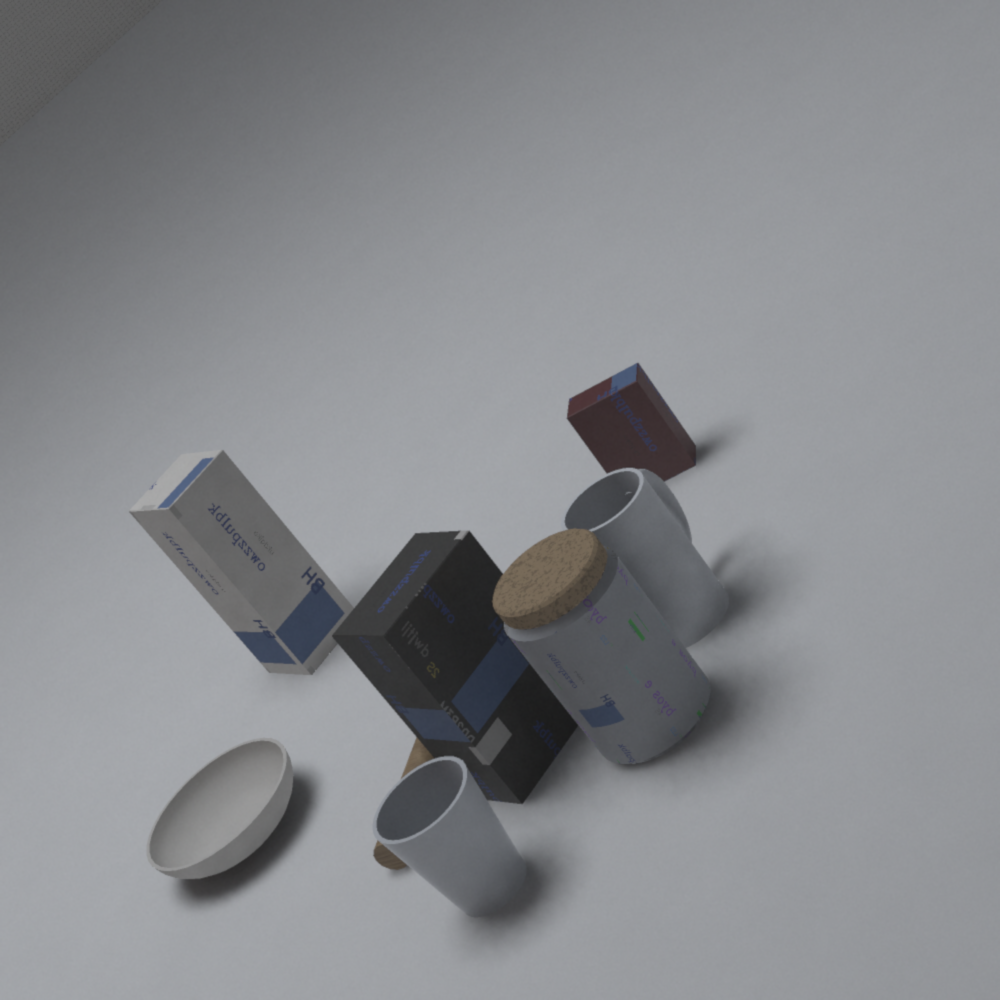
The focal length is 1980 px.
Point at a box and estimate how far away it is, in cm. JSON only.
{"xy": [456, 665], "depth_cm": 128.1}
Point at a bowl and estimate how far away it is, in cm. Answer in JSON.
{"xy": [222, 811], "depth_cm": 153.5}
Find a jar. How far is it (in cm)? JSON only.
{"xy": [601, 646], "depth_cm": 121.6}
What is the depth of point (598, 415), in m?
1.515
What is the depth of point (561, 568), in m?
1.224
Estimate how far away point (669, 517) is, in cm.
132.3
